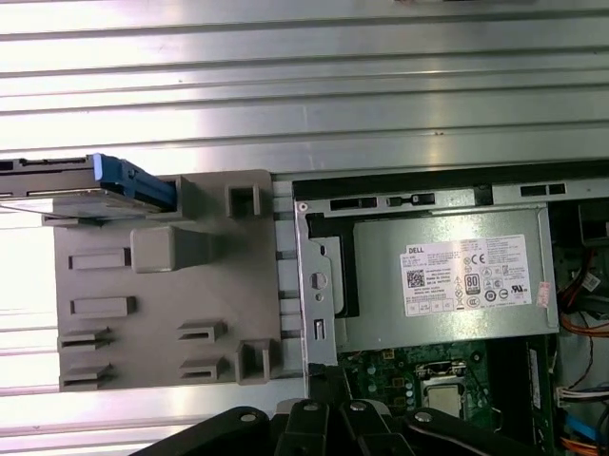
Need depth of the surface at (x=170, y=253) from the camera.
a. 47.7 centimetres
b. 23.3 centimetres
b.
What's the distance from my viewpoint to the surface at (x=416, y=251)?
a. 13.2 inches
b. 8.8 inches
b.
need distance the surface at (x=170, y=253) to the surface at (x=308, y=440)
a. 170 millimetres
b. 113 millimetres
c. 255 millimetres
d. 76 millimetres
a.
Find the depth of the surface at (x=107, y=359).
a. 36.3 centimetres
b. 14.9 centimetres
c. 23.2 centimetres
a.
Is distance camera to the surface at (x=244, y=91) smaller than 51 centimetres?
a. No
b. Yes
b.
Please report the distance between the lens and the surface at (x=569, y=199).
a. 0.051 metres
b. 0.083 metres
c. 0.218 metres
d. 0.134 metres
c.
